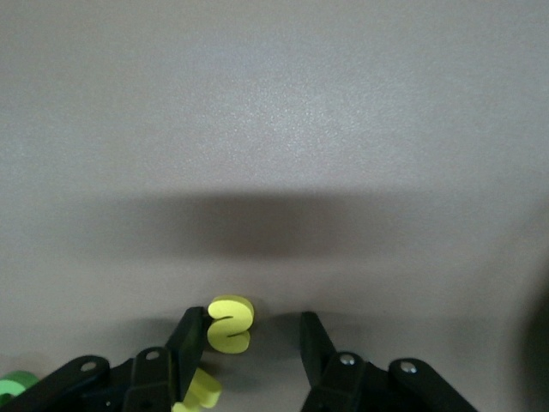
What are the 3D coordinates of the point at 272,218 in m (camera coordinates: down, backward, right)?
(0.005, -0.149, -0.002)

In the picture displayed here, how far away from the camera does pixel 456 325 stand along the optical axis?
0.149 metres

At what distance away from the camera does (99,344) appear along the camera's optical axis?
0.522 feet

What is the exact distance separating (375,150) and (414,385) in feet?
0.298

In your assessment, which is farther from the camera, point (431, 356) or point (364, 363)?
point (431, 356)

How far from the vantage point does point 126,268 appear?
15.5 cm

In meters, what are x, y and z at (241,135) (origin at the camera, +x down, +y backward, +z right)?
(-0.032, -0.147, -0.016)

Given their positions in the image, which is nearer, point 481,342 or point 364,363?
point 364,363

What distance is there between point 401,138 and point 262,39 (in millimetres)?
73

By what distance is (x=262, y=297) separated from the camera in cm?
15.3

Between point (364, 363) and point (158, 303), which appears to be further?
point (158, 303)

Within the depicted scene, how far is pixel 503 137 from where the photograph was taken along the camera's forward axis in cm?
14.2

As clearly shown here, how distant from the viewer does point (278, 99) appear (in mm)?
144

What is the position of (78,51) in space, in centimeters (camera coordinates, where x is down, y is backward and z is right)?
(-6.9, -14.7, -8.8)

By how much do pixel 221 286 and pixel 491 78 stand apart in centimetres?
14.9

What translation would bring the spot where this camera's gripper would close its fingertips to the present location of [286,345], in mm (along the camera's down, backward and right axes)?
(5, 9, 16)

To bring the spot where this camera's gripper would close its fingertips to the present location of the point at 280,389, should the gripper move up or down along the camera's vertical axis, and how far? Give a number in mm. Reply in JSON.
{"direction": "down", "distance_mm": 27}

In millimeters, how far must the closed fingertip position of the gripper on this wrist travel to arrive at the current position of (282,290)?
28

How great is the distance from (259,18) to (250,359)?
15.4 centimetres

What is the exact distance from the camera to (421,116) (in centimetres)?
14.2

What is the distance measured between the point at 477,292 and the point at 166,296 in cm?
14.2

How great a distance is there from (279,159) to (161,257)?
0.231 feet

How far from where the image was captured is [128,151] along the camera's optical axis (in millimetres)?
150

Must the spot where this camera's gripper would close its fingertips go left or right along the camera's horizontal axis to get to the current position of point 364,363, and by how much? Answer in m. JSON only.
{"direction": "right", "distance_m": 0.042}

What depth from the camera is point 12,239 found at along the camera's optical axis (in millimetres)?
156
